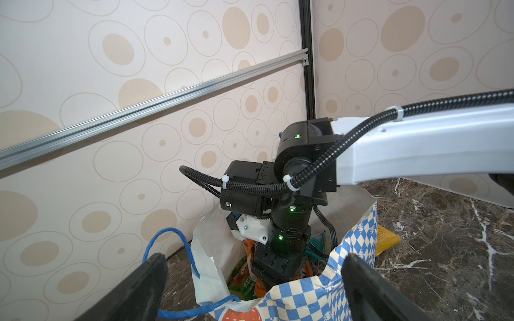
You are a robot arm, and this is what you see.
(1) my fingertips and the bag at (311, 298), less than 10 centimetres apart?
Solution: Nope.
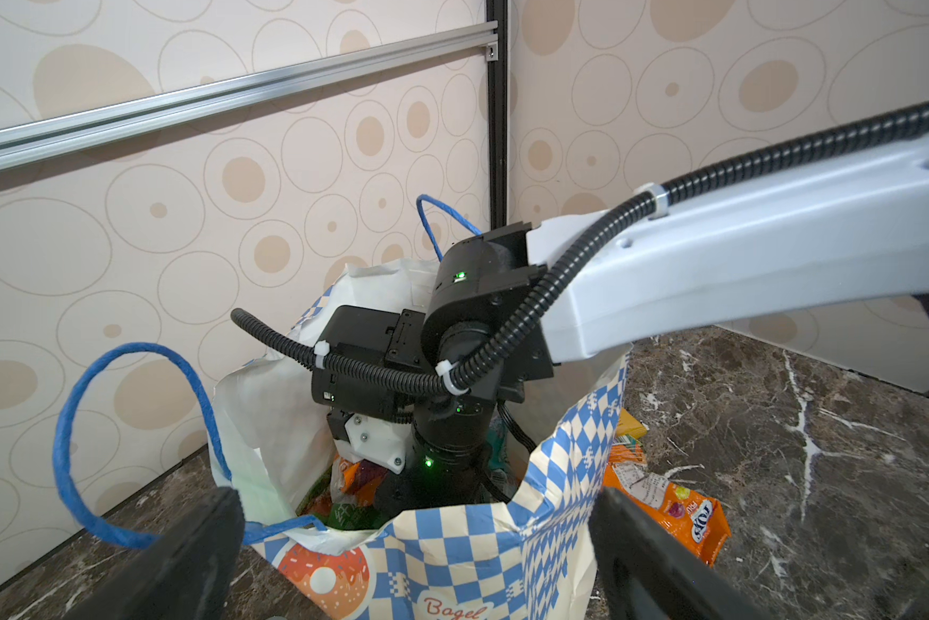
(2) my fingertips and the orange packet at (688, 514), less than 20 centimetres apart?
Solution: Nope.
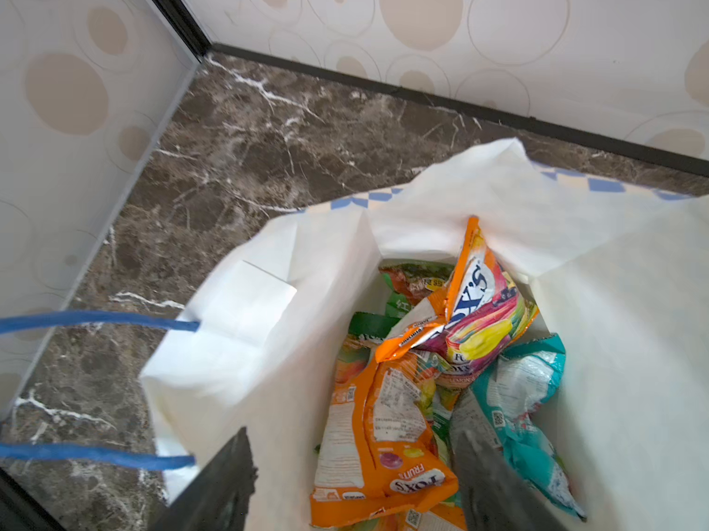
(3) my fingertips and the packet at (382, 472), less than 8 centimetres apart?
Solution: Nope.
